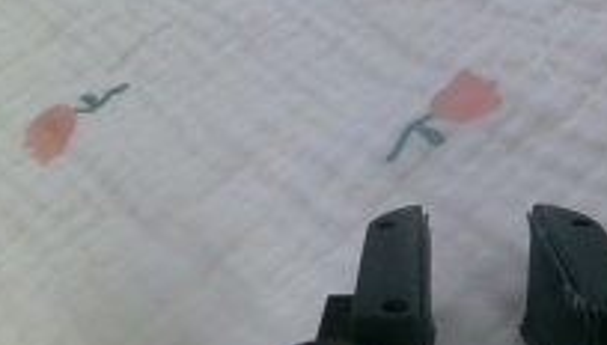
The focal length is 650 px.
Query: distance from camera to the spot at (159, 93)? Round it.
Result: approximately 7 inches
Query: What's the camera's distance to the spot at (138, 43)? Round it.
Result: approximately 7 inches
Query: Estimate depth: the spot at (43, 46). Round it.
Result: approximately 8 inches
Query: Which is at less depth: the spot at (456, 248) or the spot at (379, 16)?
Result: the spot at (456, 248)
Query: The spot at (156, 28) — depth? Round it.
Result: approximately 7 inches
